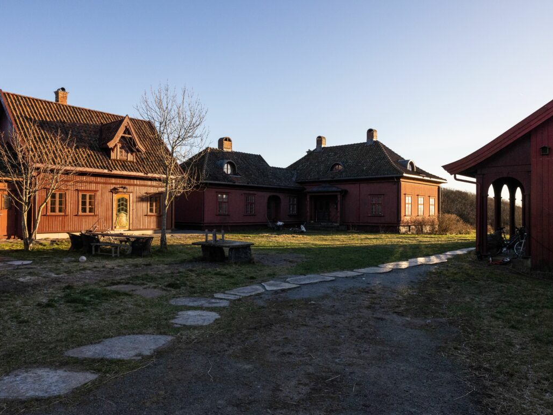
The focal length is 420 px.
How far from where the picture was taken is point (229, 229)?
27821mm

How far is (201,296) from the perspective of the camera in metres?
7.38

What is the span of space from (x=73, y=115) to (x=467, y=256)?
19529 mm

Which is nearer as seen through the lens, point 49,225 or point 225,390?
point 225,390

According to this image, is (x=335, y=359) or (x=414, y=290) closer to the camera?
(x=335, y=359)

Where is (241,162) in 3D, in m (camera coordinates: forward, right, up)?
(30.90, -2.54, 3.28)

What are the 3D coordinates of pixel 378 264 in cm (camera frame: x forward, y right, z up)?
(1202, 288, -160)

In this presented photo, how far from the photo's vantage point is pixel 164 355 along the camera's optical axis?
4.37 meters

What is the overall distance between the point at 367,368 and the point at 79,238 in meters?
12.1

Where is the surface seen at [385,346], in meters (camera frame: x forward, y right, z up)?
(4.90, 1.26, -1.59)

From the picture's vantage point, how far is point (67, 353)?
4330mm

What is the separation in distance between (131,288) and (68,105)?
58.4ft

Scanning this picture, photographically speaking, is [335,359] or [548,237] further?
[548,237]

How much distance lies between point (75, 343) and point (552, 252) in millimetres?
10229

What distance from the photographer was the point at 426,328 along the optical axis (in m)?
5.70

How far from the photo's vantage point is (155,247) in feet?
50.2

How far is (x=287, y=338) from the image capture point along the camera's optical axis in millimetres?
5091

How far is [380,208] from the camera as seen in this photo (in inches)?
1153

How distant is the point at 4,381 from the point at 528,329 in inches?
237

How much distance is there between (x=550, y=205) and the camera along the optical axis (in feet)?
33.3

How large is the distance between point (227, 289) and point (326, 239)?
14.3 metres

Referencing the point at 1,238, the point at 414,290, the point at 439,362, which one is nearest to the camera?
the point at 439,362

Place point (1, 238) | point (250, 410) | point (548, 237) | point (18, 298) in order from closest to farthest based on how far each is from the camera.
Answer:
1. point (250, 410)
2. point (18, 298)
3. point (548, 237)
4. point (1, 238)
